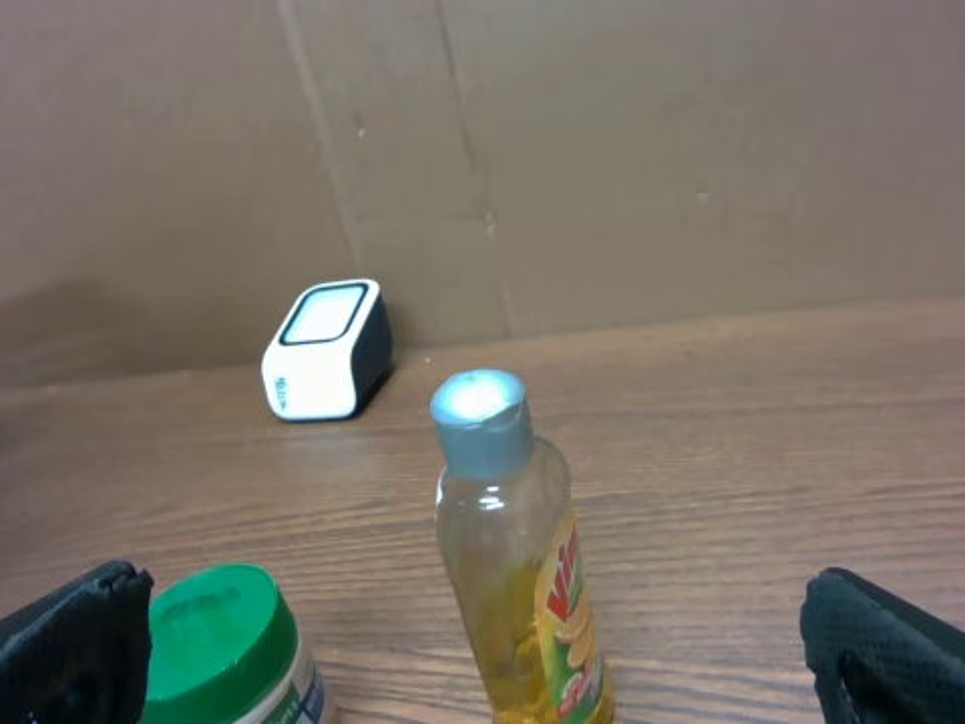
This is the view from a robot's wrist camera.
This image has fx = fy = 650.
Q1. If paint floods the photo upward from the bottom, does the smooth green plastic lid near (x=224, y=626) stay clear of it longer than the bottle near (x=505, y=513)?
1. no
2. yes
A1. 1. no

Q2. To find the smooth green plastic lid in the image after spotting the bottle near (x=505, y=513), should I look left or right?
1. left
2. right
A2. 1. left

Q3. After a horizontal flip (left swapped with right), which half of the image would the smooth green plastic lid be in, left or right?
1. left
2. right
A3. 2. right

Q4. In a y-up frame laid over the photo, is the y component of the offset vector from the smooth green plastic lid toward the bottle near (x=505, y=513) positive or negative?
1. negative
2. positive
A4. 2. positive

